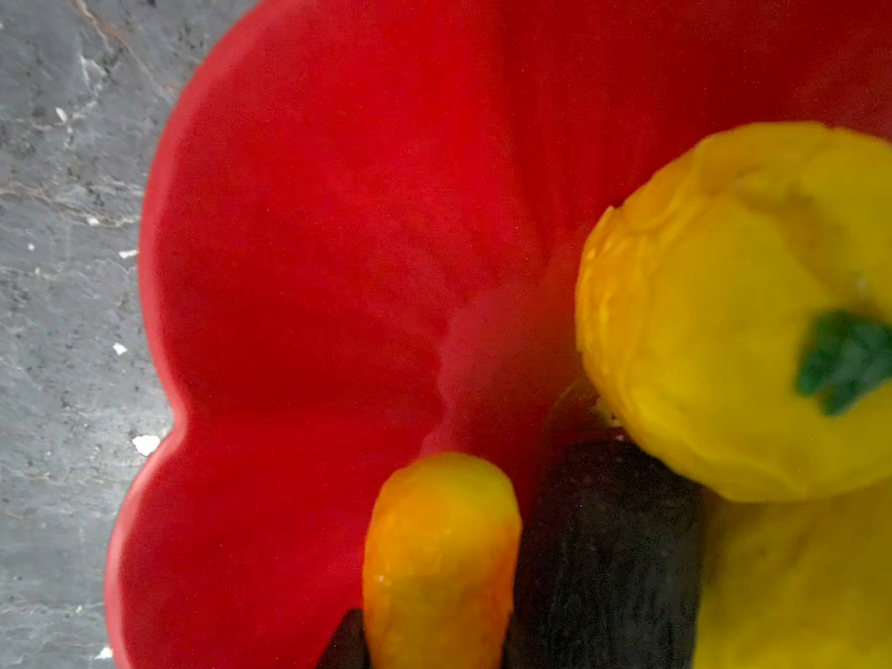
Q1. When the smooth yellow oval fake fruit near (791, 222) is pulled away from the long yellow fruit near (445, 521), which side of the smooth yellow oval fake fruit near (791, 222) goes last, left or right?
A1. Left

Q2. Starting at the smooth yellow oval fake fruit near (791, 222) and applying the offset to the long yellow fruit near (445, 521) twice, on which side of the long yellow fruit near (445, 521) do you land, right or left?
A2. Left

Q3. If you rotated this photo by 180 degrees, would the long yellow fruit near (445, 521) be the higher of the two, compared with the smooth yellow oval fake fruit near (791, 222)?
A3. Yes

